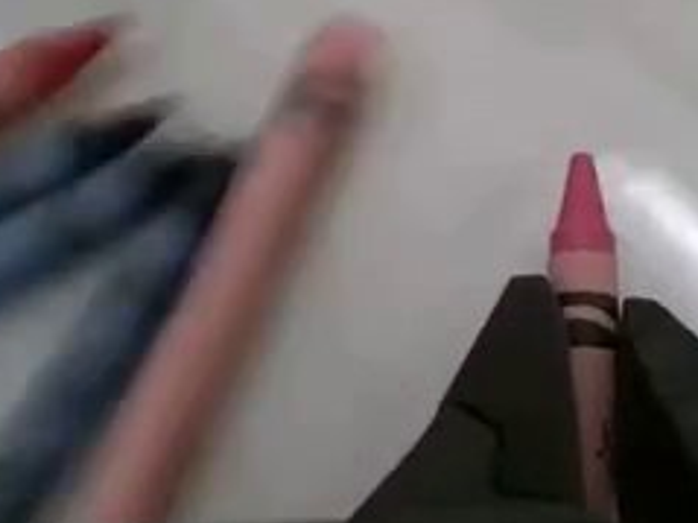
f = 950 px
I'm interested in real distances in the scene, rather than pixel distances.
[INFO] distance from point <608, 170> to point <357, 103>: 4.1 centimetres
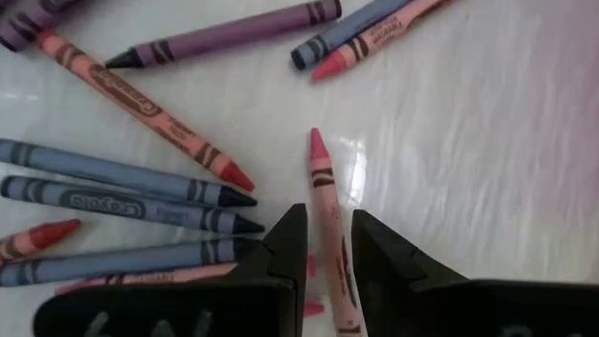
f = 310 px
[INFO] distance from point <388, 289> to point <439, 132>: 8.4 centimetres
